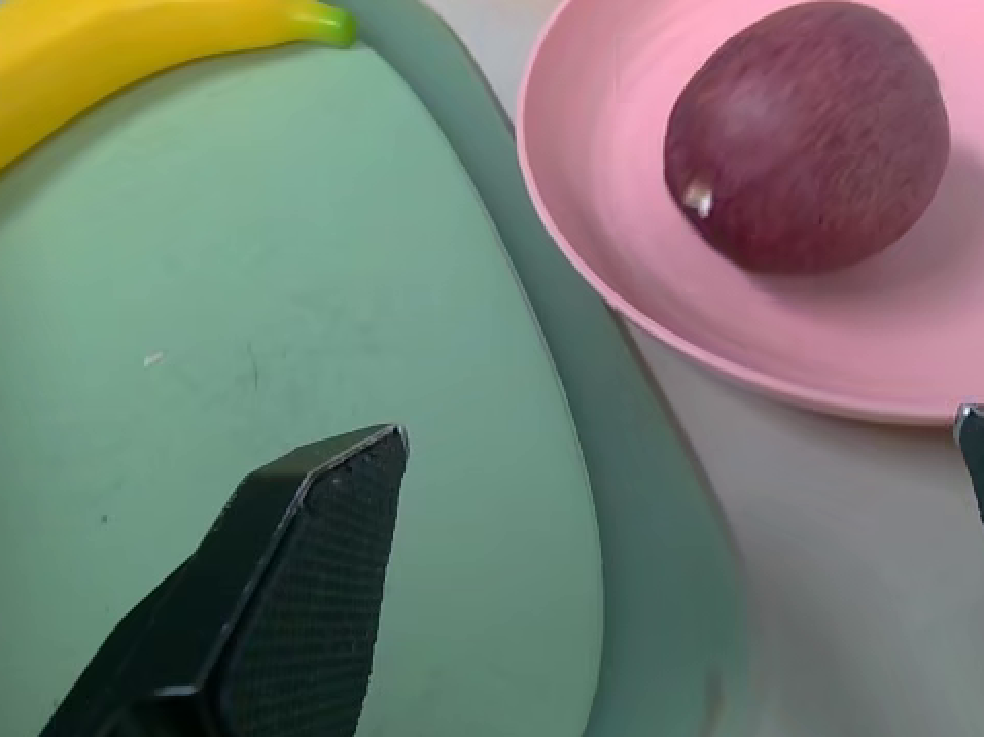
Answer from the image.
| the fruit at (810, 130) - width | 2.4 inches |
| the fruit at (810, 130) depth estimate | 6.5 inches |
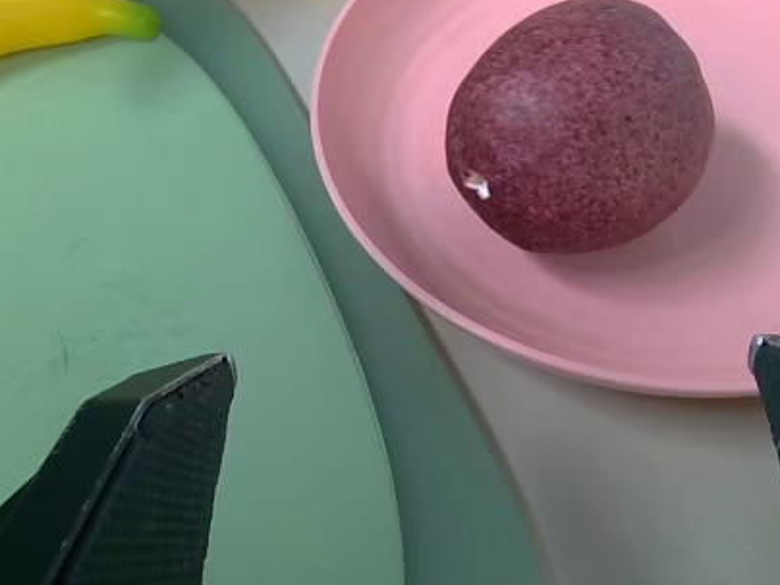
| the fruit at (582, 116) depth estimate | 6.5 inches |
